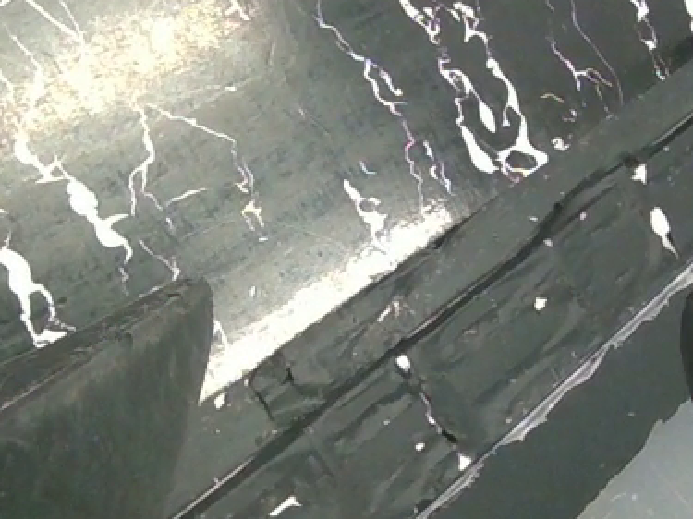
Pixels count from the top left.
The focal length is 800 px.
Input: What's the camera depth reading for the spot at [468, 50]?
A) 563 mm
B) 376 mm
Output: B
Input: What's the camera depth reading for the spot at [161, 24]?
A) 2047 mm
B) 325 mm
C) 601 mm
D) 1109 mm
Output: B
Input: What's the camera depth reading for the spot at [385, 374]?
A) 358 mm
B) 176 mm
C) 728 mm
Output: A
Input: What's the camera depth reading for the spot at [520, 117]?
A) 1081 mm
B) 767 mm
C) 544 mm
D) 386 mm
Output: D
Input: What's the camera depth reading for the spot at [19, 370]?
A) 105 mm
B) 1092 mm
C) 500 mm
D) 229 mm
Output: A
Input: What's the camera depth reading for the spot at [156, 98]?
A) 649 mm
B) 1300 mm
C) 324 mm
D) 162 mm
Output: C
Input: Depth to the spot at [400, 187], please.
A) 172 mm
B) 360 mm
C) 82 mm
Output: B
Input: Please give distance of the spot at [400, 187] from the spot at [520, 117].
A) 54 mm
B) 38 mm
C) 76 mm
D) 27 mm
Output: C
